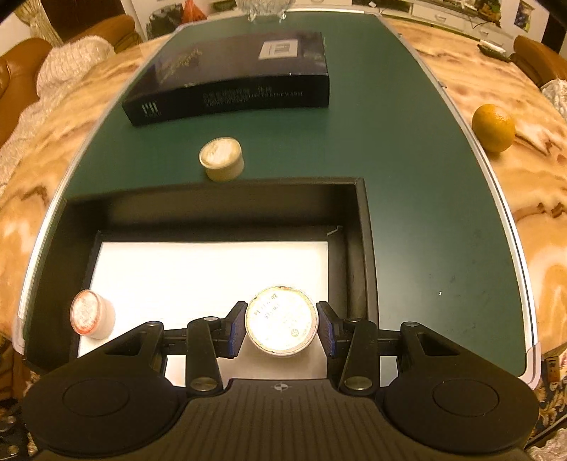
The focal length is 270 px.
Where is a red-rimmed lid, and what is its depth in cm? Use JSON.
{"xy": [92, 313], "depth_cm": 17.1}
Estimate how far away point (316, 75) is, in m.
0.24
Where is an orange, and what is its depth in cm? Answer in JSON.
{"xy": [493, 128], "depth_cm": 22.0}
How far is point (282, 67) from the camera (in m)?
0.26
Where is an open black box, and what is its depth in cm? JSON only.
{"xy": [358, 227], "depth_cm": 15.4}
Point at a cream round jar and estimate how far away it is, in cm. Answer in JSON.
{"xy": [281, 325], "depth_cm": 12.4}
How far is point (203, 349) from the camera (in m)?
0.07
